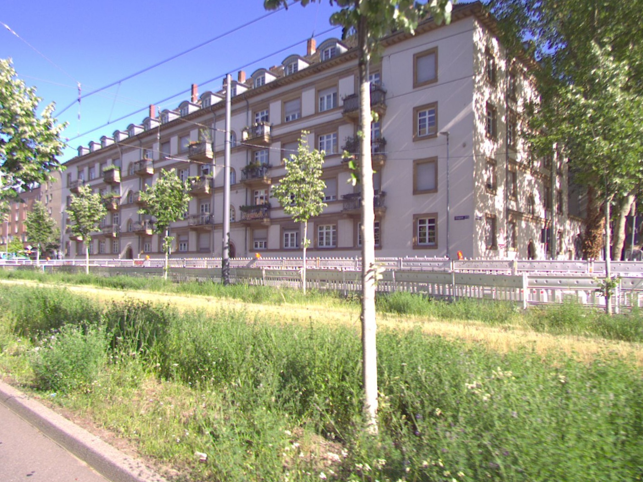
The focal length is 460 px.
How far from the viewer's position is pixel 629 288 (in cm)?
1112

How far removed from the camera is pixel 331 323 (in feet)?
35.9

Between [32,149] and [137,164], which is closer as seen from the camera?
[32,149]

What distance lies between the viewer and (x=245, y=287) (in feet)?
58.5

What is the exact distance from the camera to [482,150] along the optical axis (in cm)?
2600

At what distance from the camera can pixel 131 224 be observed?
170 feet

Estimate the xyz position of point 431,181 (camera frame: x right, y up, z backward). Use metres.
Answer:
(6.42, 3.38, -26.80)

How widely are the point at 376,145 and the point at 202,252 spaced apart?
40.8 m

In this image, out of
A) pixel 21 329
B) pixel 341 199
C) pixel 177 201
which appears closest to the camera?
pixel 21 329

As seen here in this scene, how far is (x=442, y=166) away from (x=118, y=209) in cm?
4149

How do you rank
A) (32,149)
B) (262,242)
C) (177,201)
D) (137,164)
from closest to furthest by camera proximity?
(32,149) < (177,201) < (262,242) < (137,164)

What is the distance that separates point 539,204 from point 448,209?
11659mm

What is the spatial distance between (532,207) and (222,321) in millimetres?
27492

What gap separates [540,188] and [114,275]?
3012 centimetres

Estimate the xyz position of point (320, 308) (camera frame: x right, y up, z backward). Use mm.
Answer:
(-18, -2031, -14133)

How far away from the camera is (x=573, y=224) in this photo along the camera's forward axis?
132ft

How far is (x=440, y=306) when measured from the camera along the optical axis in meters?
12.3

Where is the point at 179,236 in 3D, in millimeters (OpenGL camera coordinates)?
(-13873, 433, -44795)

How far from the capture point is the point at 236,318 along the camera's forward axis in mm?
11453

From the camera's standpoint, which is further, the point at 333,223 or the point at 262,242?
the point at 262,242

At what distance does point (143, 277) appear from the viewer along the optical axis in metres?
26.9

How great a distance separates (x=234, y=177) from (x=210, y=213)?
176 inches

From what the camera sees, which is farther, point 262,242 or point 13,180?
point 262,242
